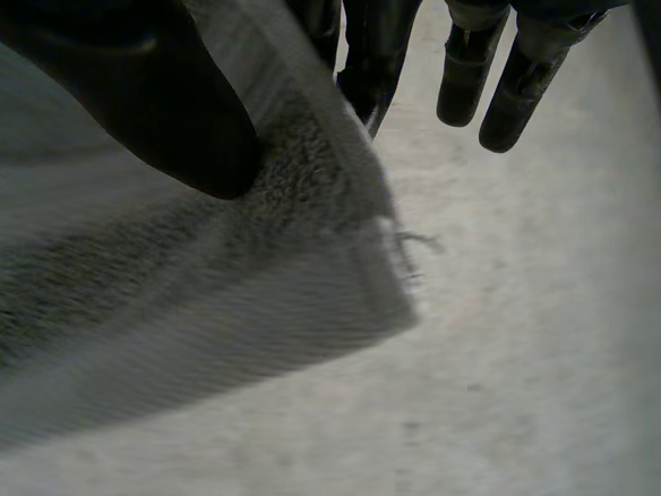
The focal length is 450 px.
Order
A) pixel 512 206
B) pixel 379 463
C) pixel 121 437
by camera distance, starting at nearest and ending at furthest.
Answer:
1. pixel 121 437
2. pixel 379 463
3. pixel 512 206

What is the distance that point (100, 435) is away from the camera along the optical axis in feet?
1.454

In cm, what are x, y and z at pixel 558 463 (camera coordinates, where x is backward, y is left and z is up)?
(-72.7, -37.2, -35.2)

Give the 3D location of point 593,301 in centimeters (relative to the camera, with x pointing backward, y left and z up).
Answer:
(-84.9, -49.7, -10.2)

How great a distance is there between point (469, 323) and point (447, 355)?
0.219 feet

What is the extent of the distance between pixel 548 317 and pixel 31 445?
0.765 metres

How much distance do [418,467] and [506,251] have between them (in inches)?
14.87

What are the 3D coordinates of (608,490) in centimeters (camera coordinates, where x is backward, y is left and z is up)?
(-76.9, -47.8, -41.8)

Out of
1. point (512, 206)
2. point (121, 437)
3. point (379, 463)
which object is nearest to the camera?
point (121, 437)

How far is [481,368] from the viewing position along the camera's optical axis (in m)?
0.687

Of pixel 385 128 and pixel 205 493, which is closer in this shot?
pixel 205 493

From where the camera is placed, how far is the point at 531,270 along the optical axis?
78.3 centimetres

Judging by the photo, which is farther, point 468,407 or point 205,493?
point 468,407

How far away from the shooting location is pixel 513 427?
27.41 inches

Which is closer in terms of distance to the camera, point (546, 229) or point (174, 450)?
point (174, 450)

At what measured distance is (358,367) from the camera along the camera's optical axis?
1.941ft

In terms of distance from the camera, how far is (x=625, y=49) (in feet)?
3.541

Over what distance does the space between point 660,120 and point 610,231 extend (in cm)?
38.9

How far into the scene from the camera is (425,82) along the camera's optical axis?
756mm

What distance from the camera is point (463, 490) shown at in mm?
628

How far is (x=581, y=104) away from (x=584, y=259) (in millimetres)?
340

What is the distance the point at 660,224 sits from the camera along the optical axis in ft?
3.275

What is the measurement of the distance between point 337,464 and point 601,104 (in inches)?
36.68
